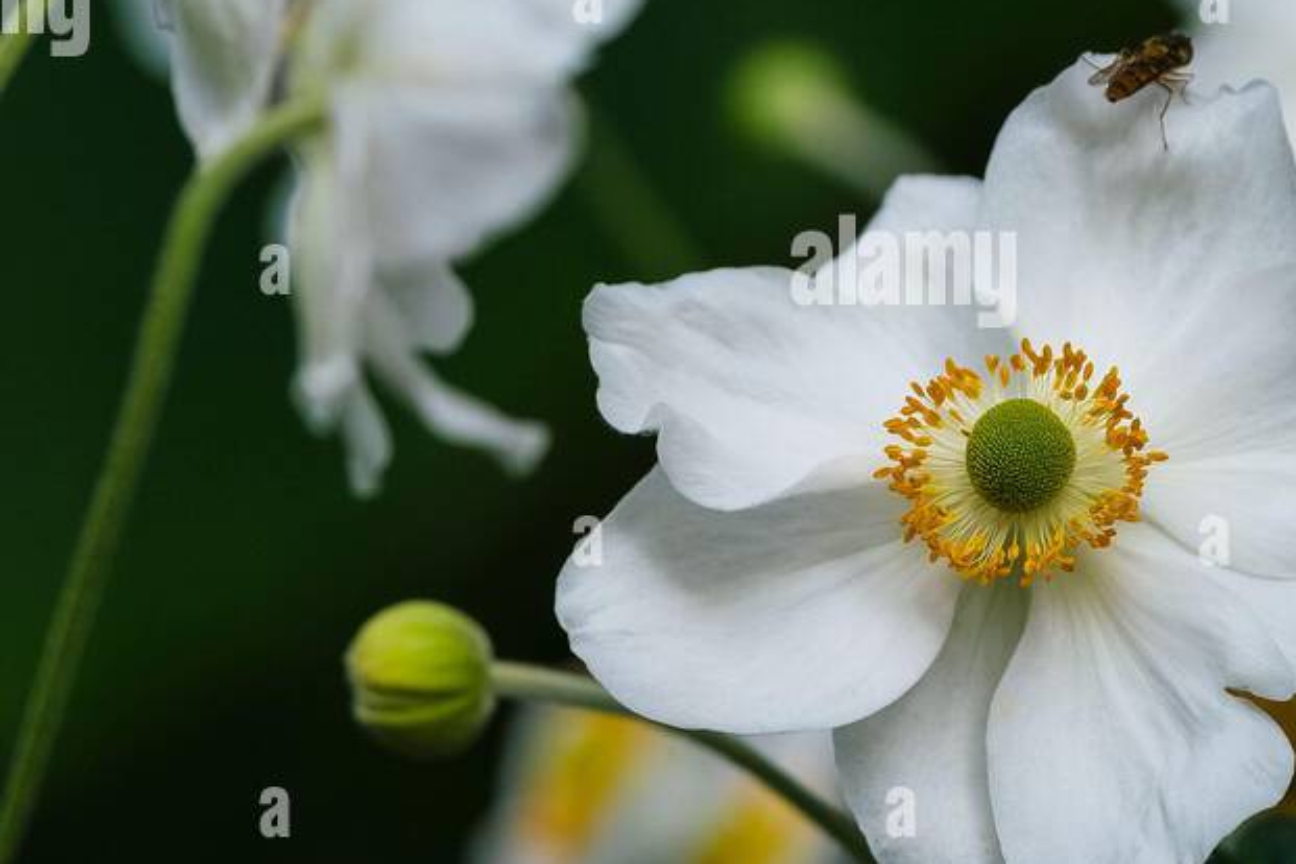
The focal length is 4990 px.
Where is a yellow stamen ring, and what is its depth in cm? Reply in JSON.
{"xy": [1017, 464], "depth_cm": 35.7}
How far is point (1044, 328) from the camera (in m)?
0.36
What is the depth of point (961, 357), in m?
0.37
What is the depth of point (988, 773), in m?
0.35
